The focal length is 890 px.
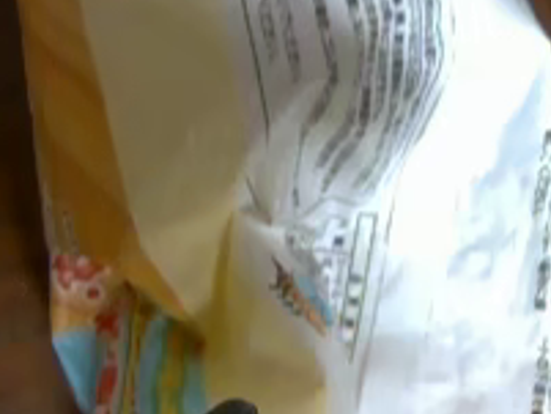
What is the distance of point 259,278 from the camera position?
14.5 cm

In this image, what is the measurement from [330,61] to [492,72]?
1.31 inches

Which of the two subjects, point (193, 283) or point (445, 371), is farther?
point (445, 371)

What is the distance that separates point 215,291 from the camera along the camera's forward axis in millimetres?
148

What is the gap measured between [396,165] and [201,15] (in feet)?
0.134

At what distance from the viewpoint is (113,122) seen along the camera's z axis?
135mm

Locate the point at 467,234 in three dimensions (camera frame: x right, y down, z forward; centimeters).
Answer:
(3.5, 0.5, 15.9)

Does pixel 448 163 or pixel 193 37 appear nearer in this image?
pixel 193 37

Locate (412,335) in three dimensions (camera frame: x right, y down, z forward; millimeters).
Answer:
(25, 24, 165)

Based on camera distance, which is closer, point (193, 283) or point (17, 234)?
point (193, 283)

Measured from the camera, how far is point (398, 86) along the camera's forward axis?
143mm

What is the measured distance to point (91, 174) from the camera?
0.141 m

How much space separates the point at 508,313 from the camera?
166mm

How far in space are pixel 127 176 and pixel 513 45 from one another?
0.227ft

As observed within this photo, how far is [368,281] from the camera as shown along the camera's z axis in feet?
0.505

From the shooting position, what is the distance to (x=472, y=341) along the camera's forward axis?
0.170 meters

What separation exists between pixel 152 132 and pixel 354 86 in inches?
1.20

